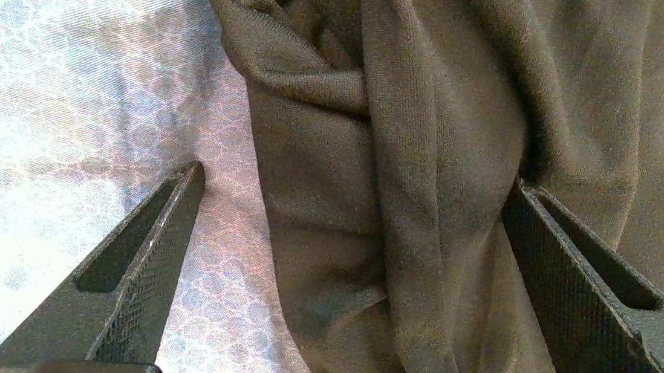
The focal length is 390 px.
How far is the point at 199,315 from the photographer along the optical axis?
0.113 metres

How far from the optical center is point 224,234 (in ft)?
0.366

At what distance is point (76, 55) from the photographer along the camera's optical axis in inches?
3.57

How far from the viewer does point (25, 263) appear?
0.323 ft

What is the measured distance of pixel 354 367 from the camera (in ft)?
0.339

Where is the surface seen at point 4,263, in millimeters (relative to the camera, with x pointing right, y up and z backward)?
(-84, -20, -97)

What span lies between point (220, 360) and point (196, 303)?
0.020 metres

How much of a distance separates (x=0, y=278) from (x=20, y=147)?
0.035 meters

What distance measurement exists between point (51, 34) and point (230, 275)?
7.5cm

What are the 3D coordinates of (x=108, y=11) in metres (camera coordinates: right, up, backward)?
(-0.052, 0.041, -0.090)

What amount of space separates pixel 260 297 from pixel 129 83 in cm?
6.8

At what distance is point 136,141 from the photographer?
99mm

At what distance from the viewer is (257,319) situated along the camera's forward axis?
0.117m

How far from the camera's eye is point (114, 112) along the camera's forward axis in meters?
0.095

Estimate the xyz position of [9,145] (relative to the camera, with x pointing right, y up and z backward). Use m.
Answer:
(-0.077, 0.010, -0.091)

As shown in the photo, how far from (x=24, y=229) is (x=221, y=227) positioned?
49 millimetres

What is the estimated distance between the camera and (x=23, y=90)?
3.52 inches
